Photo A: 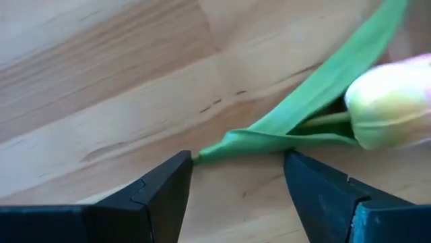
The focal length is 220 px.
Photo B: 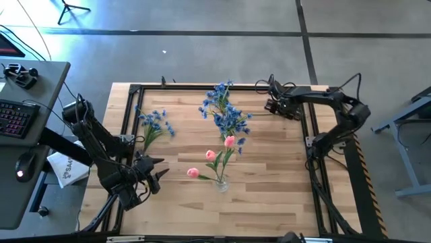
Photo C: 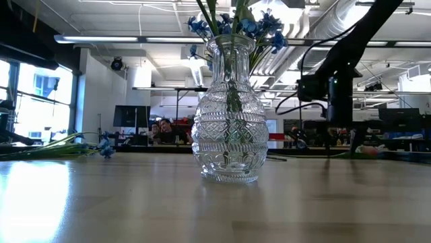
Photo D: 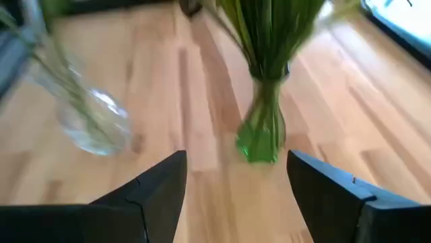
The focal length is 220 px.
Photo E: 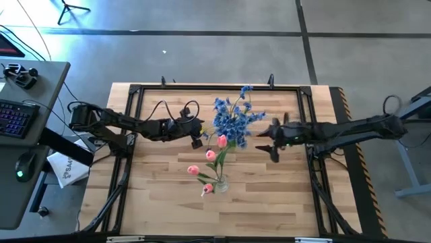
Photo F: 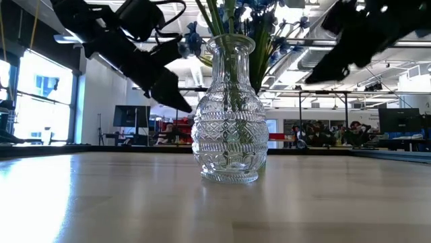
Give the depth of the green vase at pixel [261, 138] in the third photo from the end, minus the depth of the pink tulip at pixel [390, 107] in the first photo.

17.2 cm

